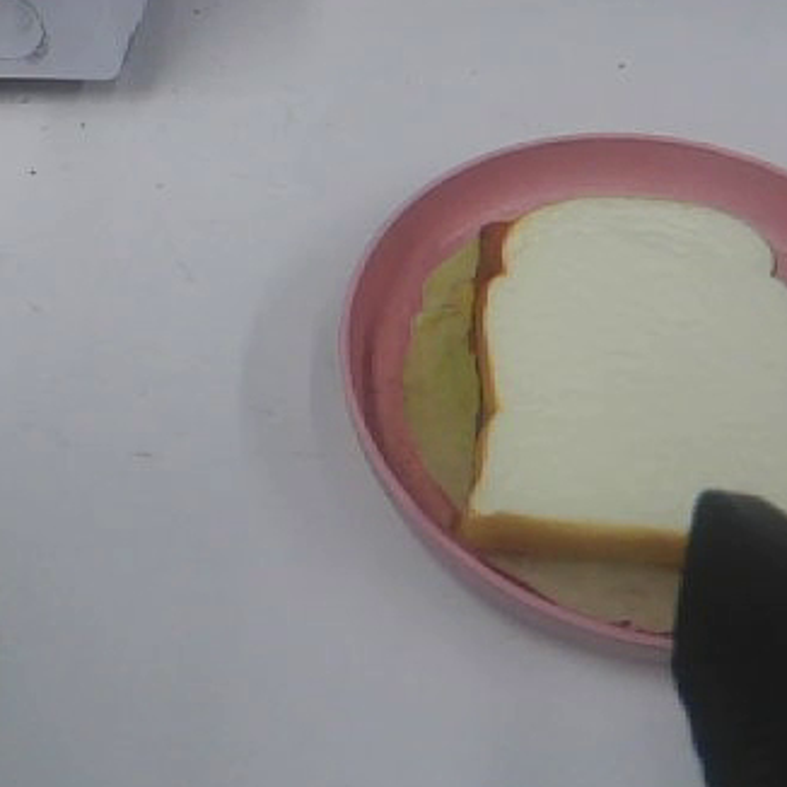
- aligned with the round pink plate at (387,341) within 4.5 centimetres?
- no
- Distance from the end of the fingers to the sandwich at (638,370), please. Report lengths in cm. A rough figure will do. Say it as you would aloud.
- twenty-seven centimetres
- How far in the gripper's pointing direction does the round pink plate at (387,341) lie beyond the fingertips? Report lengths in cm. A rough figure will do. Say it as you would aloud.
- twenty-eight centimetres
